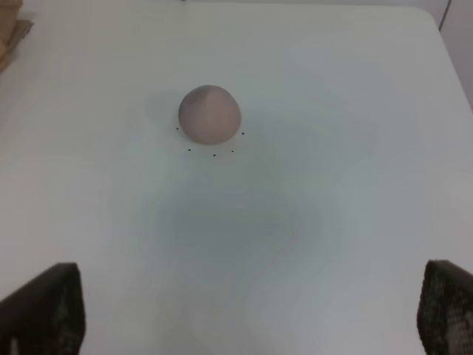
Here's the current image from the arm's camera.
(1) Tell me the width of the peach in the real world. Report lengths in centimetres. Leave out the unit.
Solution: 6.8
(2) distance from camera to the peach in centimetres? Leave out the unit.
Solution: 46.1
